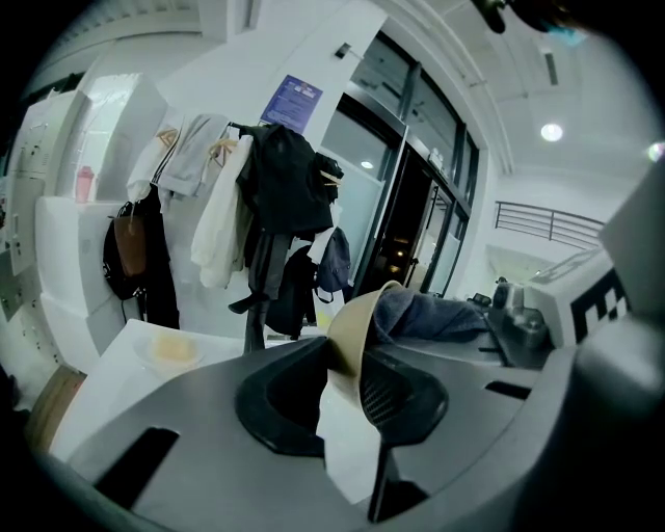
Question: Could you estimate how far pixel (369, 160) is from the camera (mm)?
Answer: 1601

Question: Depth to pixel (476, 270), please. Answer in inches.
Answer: 102.0

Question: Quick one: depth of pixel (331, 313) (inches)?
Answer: 37.6

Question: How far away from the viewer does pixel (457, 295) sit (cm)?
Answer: 279.8

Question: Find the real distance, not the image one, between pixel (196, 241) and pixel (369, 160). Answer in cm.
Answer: 181.6

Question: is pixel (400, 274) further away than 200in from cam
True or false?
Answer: false

